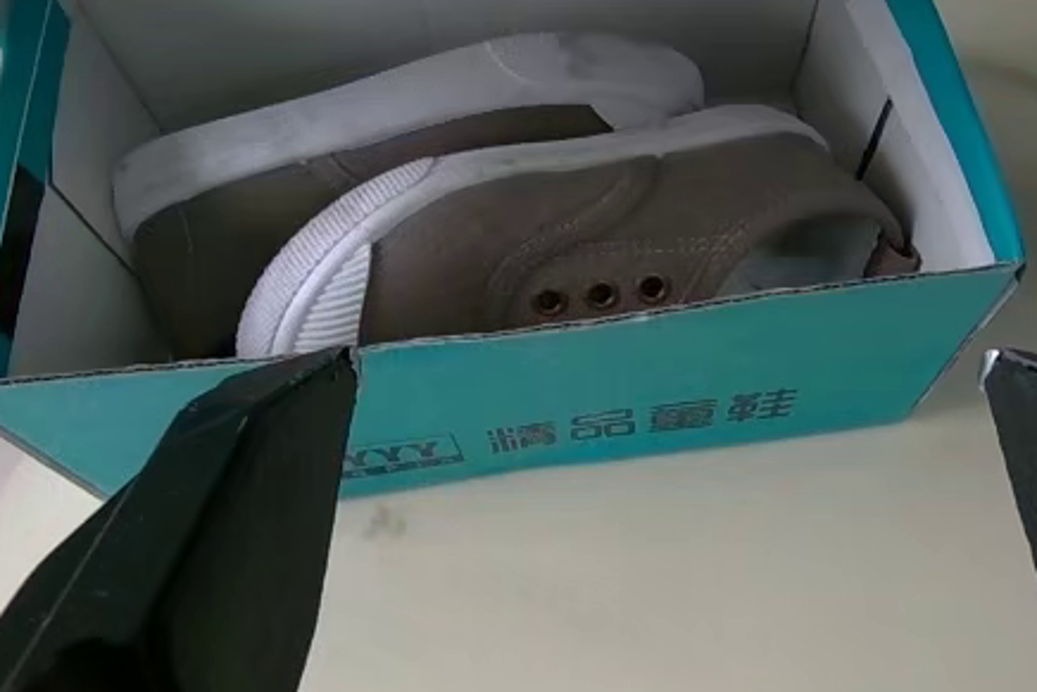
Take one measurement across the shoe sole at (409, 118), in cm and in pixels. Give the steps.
Physical size ≈ 15.6 cm
Edges: (112, 185), (681, 57)
Size in pixels = √((681 - 112)² + (185 - 57)²) = 583 px
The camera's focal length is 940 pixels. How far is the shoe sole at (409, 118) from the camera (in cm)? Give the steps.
Distance from the camera = focal length · physical size / size in pixels = 940 · 15.6 / 583 = 25.2 cm
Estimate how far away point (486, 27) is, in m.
0.270
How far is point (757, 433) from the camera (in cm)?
24.2
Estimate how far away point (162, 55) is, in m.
0.265
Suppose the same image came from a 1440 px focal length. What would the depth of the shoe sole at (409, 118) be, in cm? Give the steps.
Distance from the camera = focal length · physical size / size in pixels = 1440 · 15.6 / 583 = 38.5 cm
